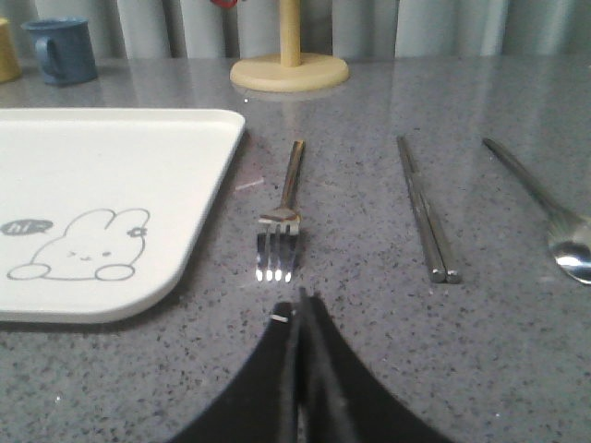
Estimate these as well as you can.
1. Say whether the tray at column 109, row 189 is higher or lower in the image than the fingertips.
higher
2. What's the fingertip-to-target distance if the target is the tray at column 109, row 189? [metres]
0.246 m
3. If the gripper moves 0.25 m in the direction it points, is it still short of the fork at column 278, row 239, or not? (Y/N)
N
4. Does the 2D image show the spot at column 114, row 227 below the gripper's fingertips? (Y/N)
N
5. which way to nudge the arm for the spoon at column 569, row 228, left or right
right
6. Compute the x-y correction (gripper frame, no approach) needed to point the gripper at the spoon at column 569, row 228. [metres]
right 0.154 m, down 0.031 m
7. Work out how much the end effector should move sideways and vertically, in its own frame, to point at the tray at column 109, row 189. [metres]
left 0.133 m, down 0.027 m
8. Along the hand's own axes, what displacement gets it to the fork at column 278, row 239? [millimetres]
left 11 mm, down 27 mm, forward 121 mm
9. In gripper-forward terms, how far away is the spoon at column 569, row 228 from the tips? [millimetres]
145 mm
